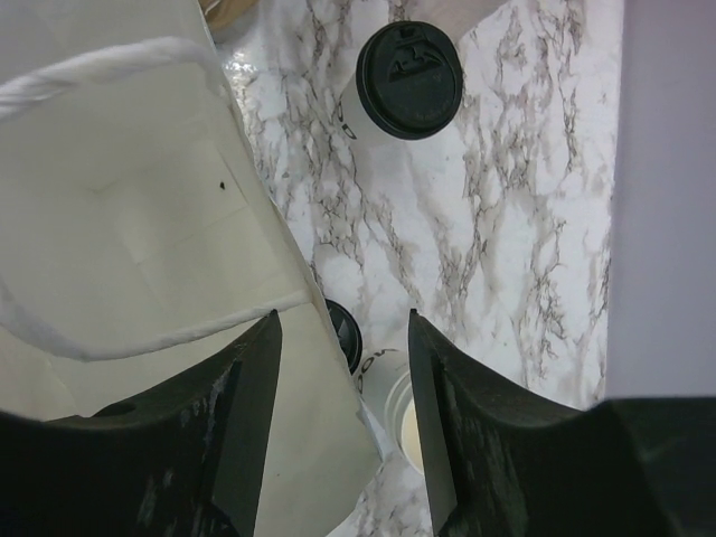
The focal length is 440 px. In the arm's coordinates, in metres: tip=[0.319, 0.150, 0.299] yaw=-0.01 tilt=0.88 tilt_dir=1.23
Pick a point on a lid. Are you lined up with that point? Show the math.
Lid: at (408, 72)
Spot straight below the gripper: (244, 279)
Gap right in the image ≈ 0.113 m
Gap up in the image ≈ 0.161 m
Image right, in the arm's axes = (cos(yaw), sin(yaw)) = (cos(-0.01), sin(-0.01)) = (1.000, -0.010)
Image up, in the arm's axes = (-sin(yaw), cos(yaw)) = (0.010, 1.000)
Move = gap right × image right + gap up × image up = 0.113 × (1.000, -0.010) + 0.161 × (0.010, 1.000) = (0.115, 0.160) m
Goal = tip + move = (0.319, 0.150) + (0.115, 0.160) = (0.434, 0.310) m
Distance to move = √(0.115² + 0.160²) = 0.197 m
Lined up (within 0.02 m)? 0.197 ≥ 0.02, so no
